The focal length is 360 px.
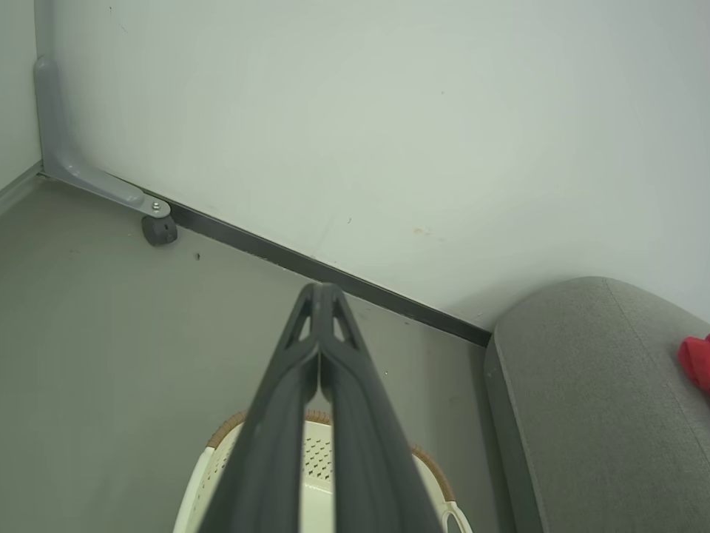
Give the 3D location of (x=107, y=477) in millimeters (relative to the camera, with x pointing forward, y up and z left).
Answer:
(372, -239, 277)

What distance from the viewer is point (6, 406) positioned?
358 mm

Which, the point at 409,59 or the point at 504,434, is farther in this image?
the point at 504,434

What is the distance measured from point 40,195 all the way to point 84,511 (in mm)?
478

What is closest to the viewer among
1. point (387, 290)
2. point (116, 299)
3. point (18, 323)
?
point (18, 323)

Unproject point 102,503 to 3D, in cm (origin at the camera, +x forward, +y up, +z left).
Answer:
(35.6, -25.8, 27.2)

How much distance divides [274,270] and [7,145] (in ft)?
1.45

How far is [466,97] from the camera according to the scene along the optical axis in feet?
1.59

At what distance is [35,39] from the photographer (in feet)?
1.25

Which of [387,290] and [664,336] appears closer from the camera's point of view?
[664,336]

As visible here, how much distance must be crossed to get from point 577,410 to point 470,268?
27.6cm

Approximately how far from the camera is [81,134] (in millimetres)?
519

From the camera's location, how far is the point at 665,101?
47.9cm

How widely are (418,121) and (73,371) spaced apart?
1.853 ft

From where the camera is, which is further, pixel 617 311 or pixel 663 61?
pixel 617 311

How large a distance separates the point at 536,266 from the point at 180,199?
25.71 inches

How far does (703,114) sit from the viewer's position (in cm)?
48.7

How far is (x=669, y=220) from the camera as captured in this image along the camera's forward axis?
1.991ft

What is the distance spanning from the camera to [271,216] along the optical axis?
0.63 metres

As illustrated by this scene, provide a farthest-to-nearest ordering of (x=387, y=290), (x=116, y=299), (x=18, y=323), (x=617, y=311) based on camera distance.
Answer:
(x=387, y=290) → (x=617, y=311) → (x=116, y=299) → (x=18, y=323)

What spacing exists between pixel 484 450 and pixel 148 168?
0.76 metres

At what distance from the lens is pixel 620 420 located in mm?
480

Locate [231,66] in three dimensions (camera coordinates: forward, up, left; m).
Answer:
(0.456, 0.267, 0.165)
